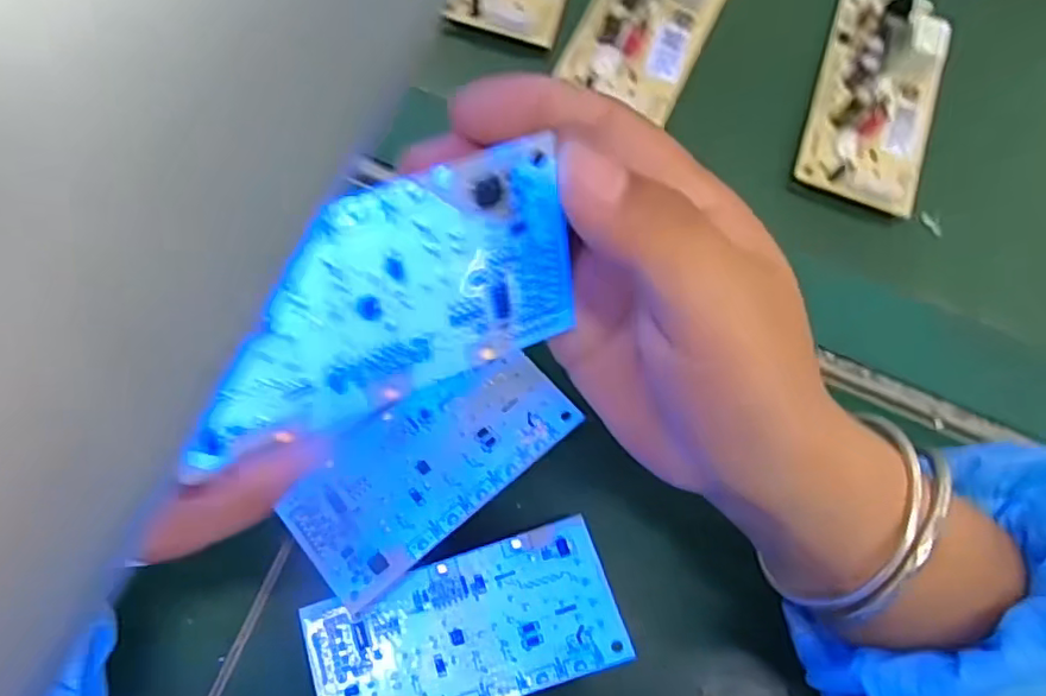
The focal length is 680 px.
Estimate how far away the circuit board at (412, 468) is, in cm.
26.3
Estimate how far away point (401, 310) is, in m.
0.170
